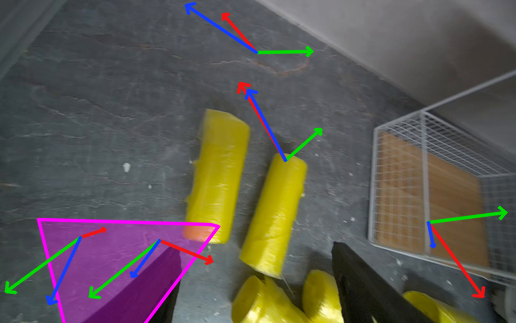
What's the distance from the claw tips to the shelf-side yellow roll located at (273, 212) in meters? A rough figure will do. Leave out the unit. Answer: 0.12
